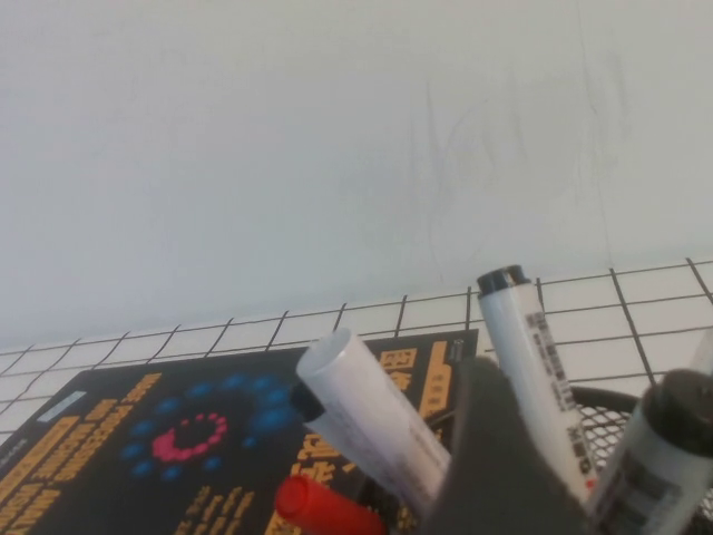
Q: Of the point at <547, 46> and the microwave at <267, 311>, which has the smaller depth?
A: I'd need a view that shows the microwave, and this one doesn't.
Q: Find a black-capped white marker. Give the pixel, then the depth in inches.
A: <534, 369>, 6.8 inches
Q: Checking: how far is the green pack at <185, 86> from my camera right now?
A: I don't see a green pack.
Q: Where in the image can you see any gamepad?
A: I don't see the gamepad anywhere in the frame.
